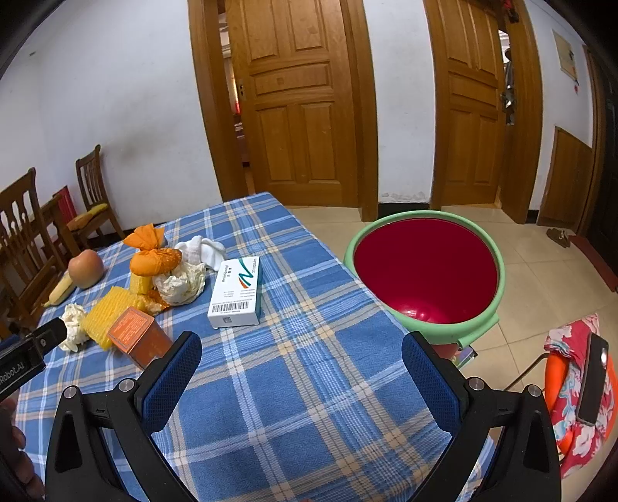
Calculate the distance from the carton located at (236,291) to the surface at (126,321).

0.12 m

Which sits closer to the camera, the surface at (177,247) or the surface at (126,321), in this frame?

The surface at (126,321)

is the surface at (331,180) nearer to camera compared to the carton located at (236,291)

Nope

